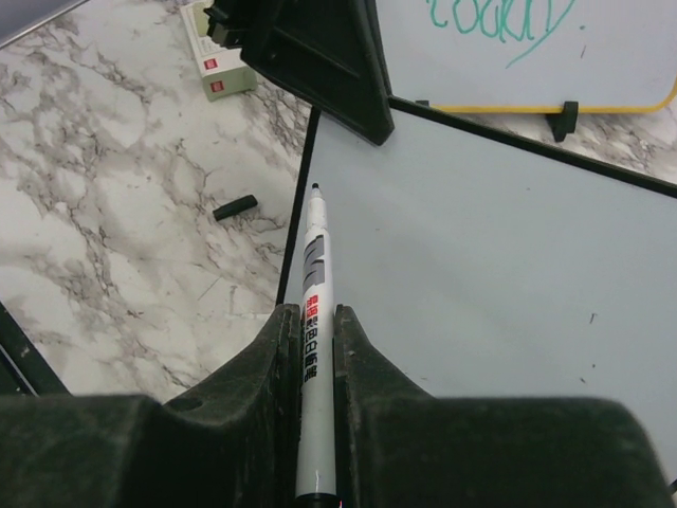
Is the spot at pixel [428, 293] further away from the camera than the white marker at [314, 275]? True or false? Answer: True.
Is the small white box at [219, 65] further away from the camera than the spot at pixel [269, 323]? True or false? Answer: True.
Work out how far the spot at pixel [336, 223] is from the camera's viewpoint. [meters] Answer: 0.291 meters.
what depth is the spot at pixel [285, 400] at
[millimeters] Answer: 95 millimeters.
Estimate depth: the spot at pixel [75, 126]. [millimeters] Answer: 471 millimeters.
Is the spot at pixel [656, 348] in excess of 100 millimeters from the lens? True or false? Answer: True.
